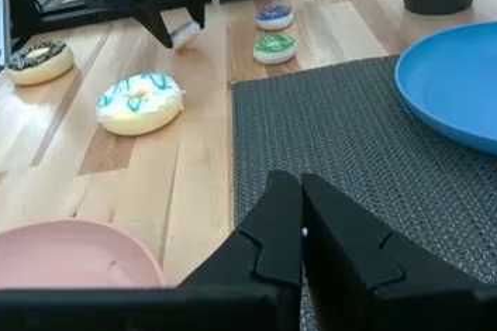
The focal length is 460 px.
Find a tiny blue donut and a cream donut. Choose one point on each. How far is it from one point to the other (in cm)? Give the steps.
Tiny blue donut: at (273, 16), depth ≈ 58.8 cm
Cream donut: at (138, 103), depth ≈ 42.7 cm
Gap across the image ≈ 17.5 cm
Depth gap = 58.8 − 42.7 = 16.1 cm
Straight-line distance = √(gap across the image² + depth gap²) = √(17.5² + 16.1²) = 23.8 cm
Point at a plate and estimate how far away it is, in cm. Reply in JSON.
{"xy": [61, 254], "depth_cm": 30.3}
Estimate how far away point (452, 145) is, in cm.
34.9
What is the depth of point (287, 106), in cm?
43.6
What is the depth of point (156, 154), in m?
0.404
